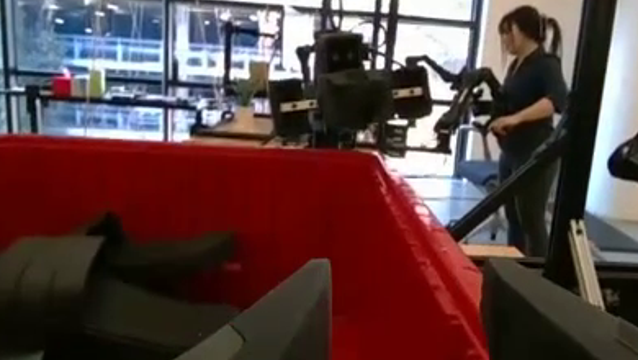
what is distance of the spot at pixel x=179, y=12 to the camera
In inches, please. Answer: 200.5 in
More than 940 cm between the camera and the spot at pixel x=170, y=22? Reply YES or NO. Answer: NO
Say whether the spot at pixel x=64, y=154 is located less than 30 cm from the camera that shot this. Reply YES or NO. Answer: NO
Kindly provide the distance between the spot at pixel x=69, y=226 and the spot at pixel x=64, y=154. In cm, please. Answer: 8.0 cm
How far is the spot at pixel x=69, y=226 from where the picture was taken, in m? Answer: 0.612 m
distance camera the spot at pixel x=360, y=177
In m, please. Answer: 0.589 m
